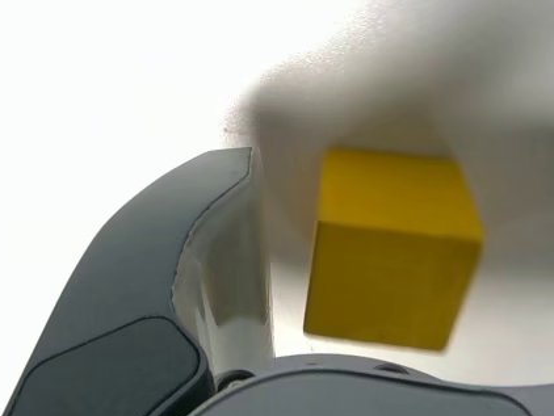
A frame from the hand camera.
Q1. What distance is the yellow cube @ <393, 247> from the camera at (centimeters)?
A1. 12.5 cm.

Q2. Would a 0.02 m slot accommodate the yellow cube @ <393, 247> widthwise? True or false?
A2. False.

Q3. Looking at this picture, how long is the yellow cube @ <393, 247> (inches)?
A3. 2.2 in.

